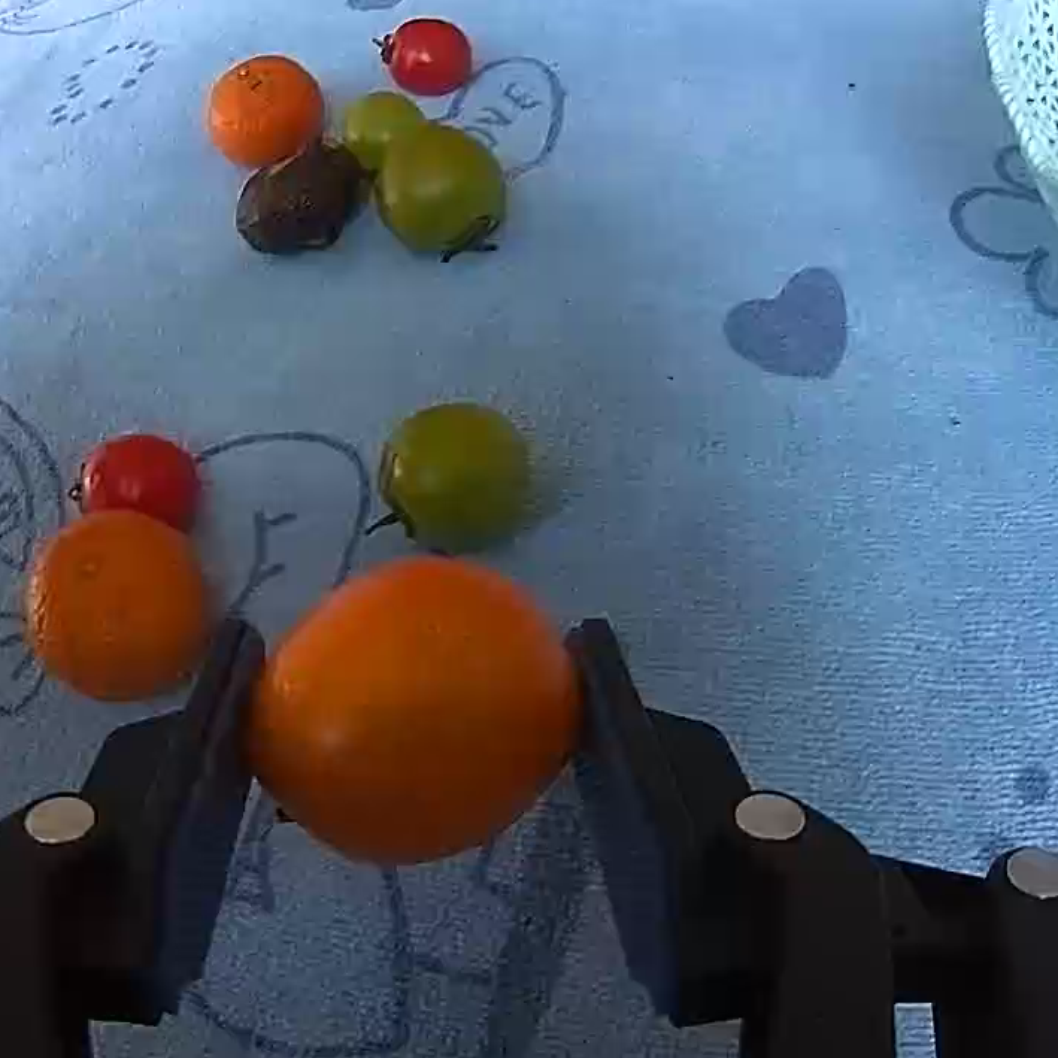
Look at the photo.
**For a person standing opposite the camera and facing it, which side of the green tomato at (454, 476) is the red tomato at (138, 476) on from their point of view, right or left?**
right

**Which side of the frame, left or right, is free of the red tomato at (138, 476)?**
right

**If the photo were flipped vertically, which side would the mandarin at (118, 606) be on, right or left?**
left

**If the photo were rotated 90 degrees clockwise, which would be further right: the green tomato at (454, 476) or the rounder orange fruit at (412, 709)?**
the green tomato

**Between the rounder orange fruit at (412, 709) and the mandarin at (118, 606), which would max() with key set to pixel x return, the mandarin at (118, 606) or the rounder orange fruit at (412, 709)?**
the rounder orange fruit

